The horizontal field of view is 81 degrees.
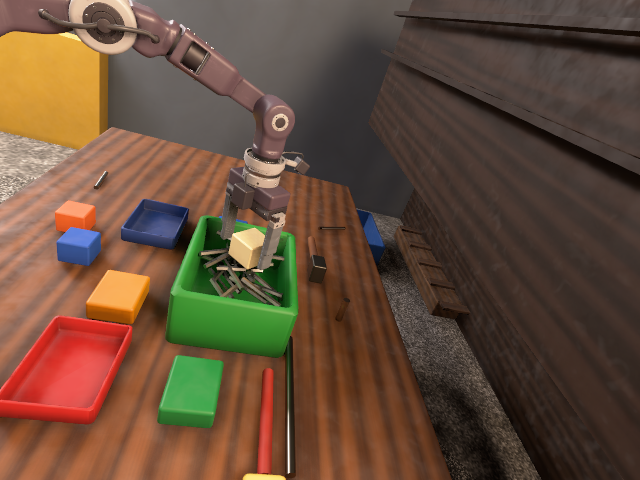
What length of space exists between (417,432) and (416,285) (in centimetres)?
184.2

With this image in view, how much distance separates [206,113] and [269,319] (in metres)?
2.43

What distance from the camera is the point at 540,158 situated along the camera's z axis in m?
0.74

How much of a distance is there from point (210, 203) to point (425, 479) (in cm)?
88.5

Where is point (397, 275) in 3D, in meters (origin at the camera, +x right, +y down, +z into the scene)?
(0.518, 0.237, 2.482)

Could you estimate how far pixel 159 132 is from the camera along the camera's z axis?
9.041 ft

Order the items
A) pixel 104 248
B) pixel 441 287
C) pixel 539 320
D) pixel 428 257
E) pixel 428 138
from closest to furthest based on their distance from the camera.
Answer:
pixel 539 320
pixel 104 248
pixel 428 138
pixel 441 287
pixel 428 257

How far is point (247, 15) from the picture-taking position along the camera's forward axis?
7.909ft

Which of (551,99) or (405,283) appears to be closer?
(551,99)

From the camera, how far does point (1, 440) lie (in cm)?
47.2

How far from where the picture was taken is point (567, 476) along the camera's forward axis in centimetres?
138.7

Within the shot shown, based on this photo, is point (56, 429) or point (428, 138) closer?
point (56, 429)

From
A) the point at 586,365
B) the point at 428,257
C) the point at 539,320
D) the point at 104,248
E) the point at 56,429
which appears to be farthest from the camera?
the point at 428,257

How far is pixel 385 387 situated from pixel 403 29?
1.63m

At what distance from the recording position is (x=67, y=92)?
244.0cm

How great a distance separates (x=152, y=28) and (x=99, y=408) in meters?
0.52

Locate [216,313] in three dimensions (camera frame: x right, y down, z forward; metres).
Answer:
(-0.177, 0.126, 0.635)

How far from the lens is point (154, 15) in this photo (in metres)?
0.47

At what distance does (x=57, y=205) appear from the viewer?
904mm

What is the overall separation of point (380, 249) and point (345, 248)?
4.004ft

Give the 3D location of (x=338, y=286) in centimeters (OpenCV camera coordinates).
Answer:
(4.8, 12.1, 96.6)

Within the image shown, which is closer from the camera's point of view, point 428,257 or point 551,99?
point 551,99

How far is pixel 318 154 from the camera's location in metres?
2.94
